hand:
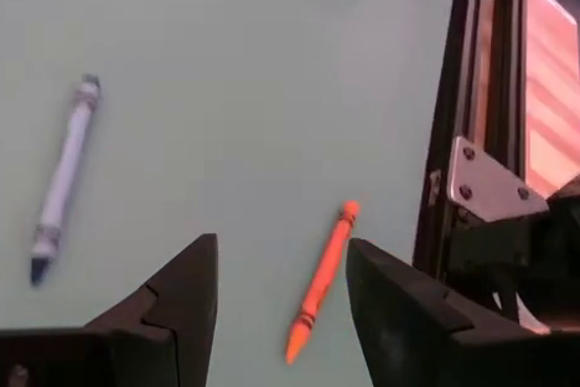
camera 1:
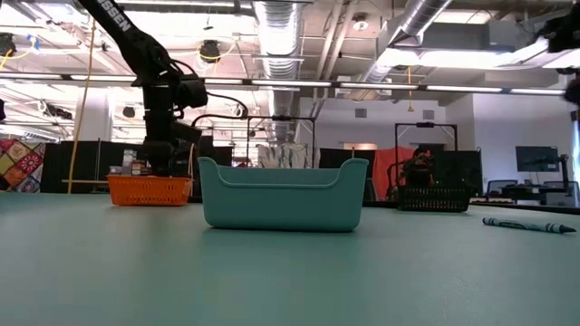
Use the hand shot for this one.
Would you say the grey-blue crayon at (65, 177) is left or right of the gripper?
left
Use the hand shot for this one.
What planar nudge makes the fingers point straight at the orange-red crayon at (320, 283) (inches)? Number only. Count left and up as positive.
(-0.9, -2.0)
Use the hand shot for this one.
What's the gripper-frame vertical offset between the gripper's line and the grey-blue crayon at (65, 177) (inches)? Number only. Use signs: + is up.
+0.1
